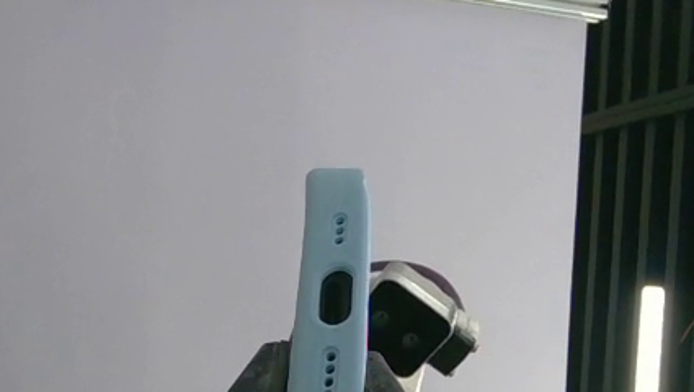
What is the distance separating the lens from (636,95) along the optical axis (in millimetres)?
2721

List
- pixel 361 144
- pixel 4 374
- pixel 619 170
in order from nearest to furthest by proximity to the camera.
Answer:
pixel 4 374 → pixel 361 144 → pixel 619 170

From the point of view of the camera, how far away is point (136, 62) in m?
0.882

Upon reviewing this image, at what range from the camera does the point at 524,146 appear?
1.022m

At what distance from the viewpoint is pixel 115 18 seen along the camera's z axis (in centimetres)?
87.8

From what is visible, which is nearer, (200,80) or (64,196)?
(64,196)

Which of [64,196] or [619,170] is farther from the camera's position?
[619,170]

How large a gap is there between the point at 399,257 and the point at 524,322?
0.215m

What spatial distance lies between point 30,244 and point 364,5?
0.525 metres

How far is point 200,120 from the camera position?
2.951 ft

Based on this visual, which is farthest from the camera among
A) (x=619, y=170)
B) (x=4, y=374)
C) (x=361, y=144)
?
(x=619, y=170)

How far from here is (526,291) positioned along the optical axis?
1.014m

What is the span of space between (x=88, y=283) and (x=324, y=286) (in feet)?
2.613

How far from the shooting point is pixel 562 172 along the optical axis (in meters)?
1.038

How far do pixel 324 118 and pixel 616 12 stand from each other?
7.563 feet

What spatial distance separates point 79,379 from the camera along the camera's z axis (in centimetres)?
83.9

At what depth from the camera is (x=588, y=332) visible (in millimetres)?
2851

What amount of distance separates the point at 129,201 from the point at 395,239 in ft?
1.154

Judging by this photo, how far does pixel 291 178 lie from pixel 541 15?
43.3 cm

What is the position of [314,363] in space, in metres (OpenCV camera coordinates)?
(-0.005, 0.027, 0.111)

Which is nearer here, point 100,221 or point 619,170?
point 100,221

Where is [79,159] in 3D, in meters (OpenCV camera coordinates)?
(-0.327, -0.044, 0.856)

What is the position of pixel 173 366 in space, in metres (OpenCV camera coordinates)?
(-0.220, 0.217, 0.872)
